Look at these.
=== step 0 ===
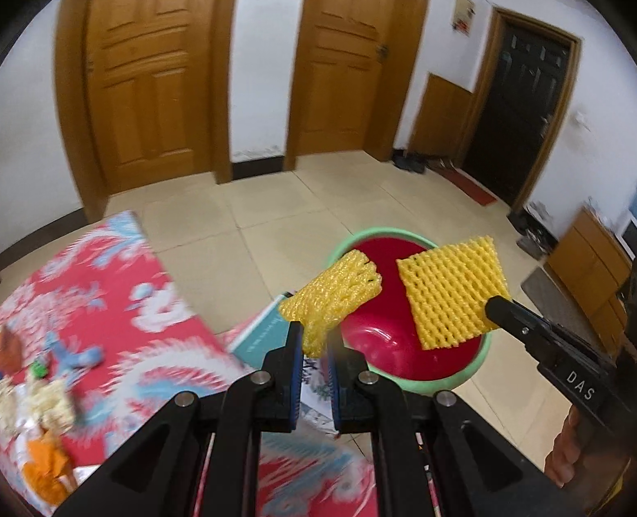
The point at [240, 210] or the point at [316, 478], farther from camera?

Between the point at [240, 210] and the point at [316, 478], the object deeper in the scene is the point at [240, 210].

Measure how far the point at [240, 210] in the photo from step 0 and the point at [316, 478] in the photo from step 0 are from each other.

A straight line from the point at [240, 210] in the photo from step 0 to the point at [316, 478] in the photo from step 0 would be 126.4 cm long.

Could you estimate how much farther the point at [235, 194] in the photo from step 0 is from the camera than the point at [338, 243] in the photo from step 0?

Seen from the camera, the point at [235, 194] in the photo from step 0 lies further off than the point at [338, 243] in the photo from step 0 by about 18.1 cm.

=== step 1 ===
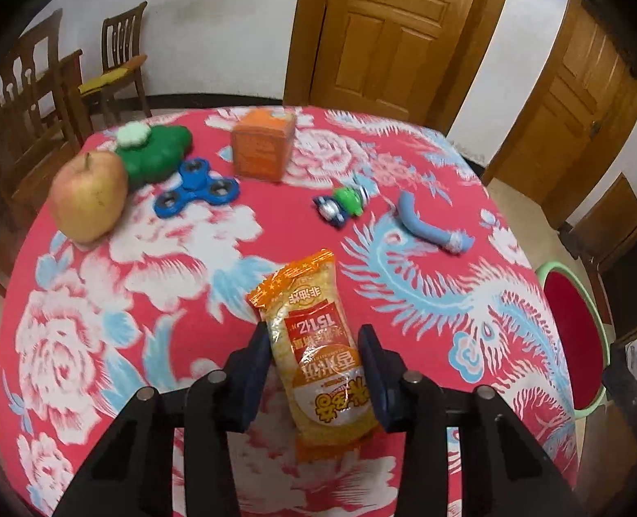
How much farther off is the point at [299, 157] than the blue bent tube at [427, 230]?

The point at [299, 157] sits deeper in the scene than the blue bent tube at [427, 230], by 4.6 cm.

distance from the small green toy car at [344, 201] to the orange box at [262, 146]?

The small green toy car at [344, 201] and the orange box at [262, 146] sit about 7.5 cm from each other.

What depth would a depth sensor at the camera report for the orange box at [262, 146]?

The camera sees the orange box at [262, 146] at a depth of 17.4 cm.

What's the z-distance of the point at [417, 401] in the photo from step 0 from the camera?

From where the picture was taken, the point at [417, 401] in the photo from step 0 is about 6.6 cm away.

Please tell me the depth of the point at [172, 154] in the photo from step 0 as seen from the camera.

The depth of the point at [172, 154] in the photo from step 0 is 130.8 cm.

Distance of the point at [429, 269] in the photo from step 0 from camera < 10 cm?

nope

